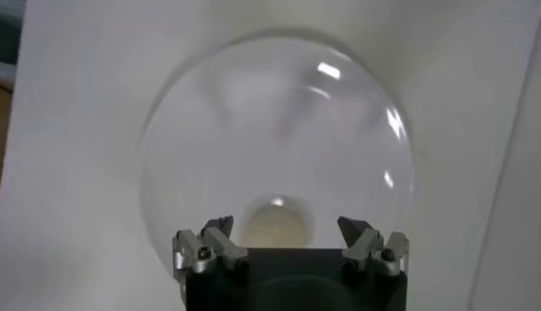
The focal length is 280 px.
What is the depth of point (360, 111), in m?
0.339
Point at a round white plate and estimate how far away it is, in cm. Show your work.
Pixel: (276, 123)
Endpoints: (143, 164), (404, 129)
Size in pixels = sqrt((404 - 143)**2 + (164 - 129)**2) = 263 px
Physical size ~ 31.4 cm
Depth = focal length * physical size / size in pixels = 280 * 31.4 / 263 = 33.4 cm
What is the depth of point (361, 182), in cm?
35.0
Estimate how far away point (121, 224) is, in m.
0.315
